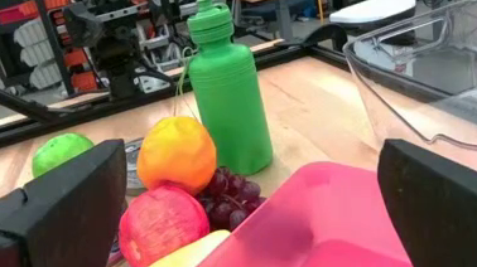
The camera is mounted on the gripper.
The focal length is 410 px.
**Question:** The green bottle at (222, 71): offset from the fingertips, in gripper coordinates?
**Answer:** 1 millimeter to the left; 75 millimeters down; 294 millimeters forward

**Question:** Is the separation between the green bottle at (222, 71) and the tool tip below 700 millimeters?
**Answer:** yes

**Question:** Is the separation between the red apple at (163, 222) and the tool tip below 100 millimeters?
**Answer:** no

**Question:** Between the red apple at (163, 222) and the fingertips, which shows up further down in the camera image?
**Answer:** the red apple at (163, 222)

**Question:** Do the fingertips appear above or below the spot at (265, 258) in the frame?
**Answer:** above

